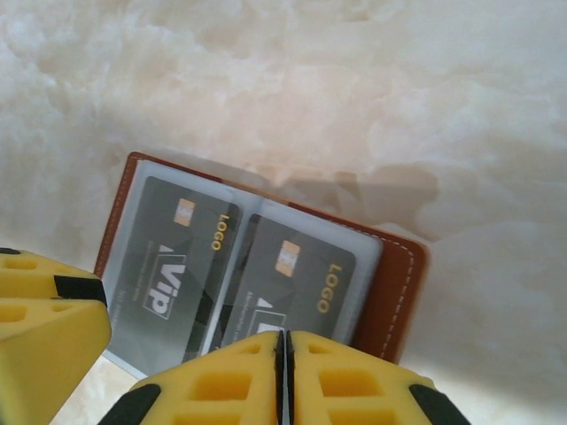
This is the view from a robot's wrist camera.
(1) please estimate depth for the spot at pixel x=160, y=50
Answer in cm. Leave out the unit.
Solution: 18.6
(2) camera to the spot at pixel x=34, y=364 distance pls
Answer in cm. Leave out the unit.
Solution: 9.0
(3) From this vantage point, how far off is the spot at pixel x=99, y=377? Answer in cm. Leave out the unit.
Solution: 18.3
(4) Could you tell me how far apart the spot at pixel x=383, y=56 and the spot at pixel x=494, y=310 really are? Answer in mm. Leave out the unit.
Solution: 104
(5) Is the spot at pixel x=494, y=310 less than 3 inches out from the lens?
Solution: Nope.
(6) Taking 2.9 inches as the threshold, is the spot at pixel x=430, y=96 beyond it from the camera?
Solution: Yep.
